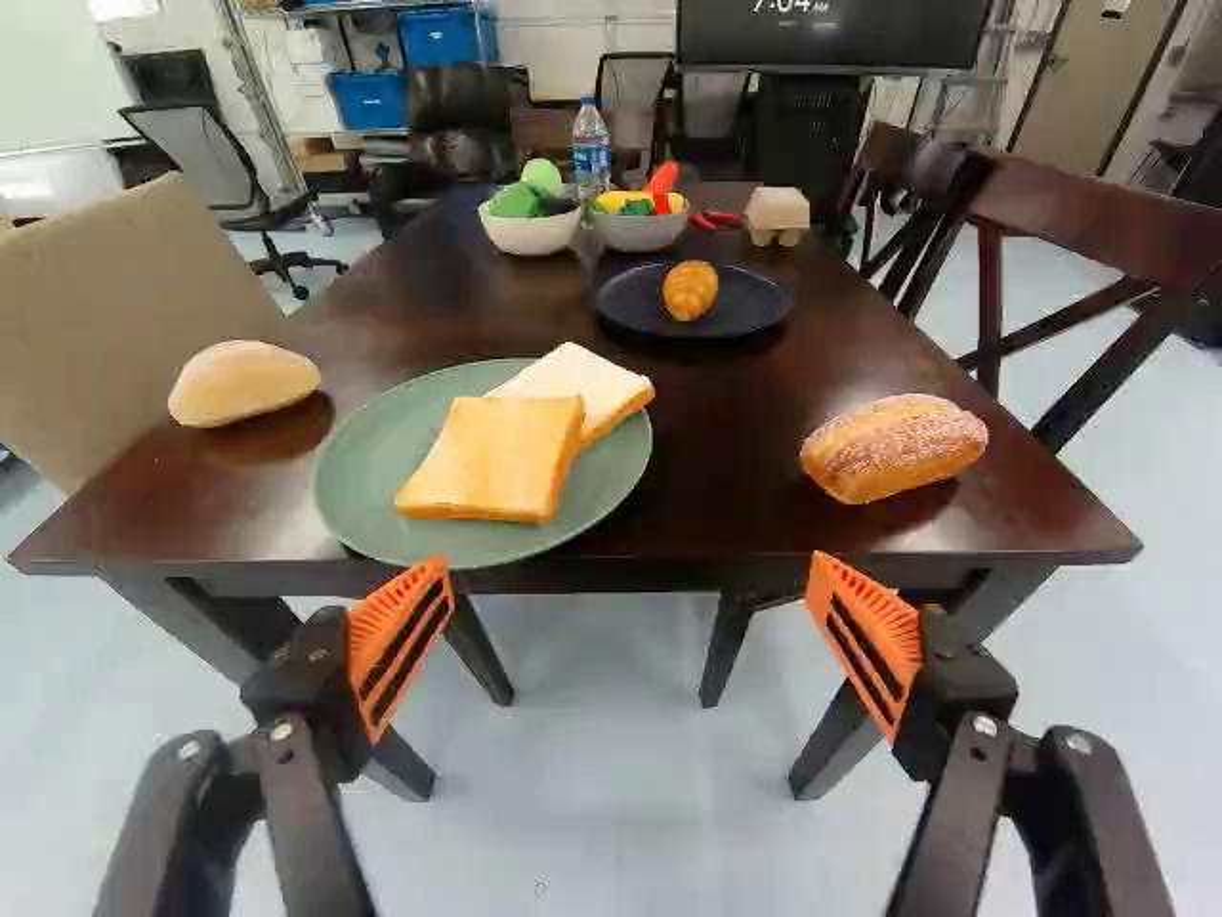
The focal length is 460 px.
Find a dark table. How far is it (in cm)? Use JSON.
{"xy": [736, 430], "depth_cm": 38.8}
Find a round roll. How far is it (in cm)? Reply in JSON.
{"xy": [245, 381], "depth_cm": 36.8}
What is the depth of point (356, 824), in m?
0.725
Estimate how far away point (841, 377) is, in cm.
45.2
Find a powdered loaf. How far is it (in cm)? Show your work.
Pixel: (894, 449)
Edge pixels: (804, 473), (979, 418)
Apparent size = sqrt((979 - 804)^2 + (473 - 418)^2) = 183 px
Physical size ≈ 12.7 cm
Distance from the camera = focal length * physical size / apparent size = 460 * 12.7 / 183 = 31.9 cm
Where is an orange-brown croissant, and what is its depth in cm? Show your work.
Pixel: (690, 291)
Edge pixels: (661, 290), (716, 290)
Apparent size = 716 - 661 = 55 px
Physical size ≈ 6.7 cm
Distance from the camera = focal length * physical size / apparent size = 460 * 6.7 / 55 = 56.0 cm
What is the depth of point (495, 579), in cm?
29.3
